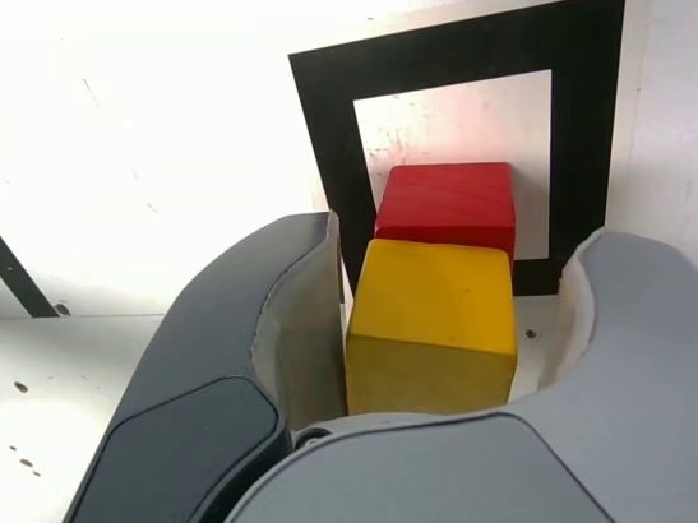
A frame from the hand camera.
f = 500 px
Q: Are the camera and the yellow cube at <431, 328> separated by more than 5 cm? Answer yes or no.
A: Yes.
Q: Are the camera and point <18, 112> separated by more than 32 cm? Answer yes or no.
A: No.
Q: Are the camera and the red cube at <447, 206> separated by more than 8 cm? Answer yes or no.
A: Yes.
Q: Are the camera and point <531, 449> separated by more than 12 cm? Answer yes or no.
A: No.
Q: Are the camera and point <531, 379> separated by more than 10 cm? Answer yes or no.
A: Yes.
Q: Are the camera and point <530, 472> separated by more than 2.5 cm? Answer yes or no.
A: Yes.
